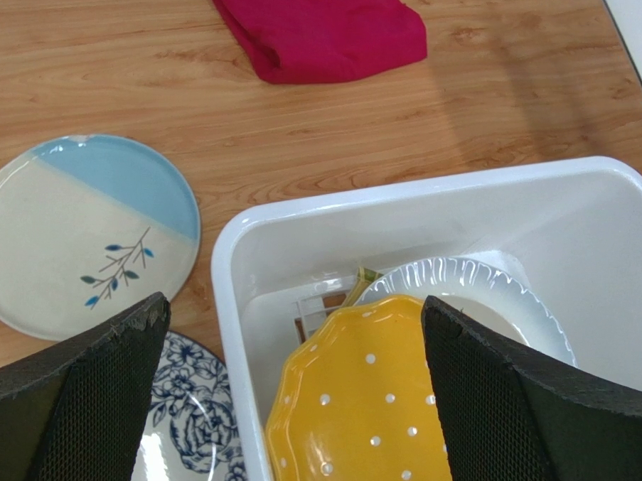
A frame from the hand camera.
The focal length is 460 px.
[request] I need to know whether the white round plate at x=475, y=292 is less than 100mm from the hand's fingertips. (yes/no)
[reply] no
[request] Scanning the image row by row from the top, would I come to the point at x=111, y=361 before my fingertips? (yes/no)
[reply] no
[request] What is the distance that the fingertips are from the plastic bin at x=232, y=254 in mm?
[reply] about 141mm
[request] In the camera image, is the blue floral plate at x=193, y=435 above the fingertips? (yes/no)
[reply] no
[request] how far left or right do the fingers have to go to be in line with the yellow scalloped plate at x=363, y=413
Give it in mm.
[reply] 51mm to the right
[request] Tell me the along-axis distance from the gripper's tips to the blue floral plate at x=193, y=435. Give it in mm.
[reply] about 44mm
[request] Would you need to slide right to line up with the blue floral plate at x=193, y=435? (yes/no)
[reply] no
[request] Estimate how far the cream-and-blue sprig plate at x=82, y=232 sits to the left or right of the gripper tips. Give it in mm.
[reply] 203mm to the left
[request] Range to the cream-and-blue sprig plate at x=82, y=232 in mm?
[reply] about 435mm
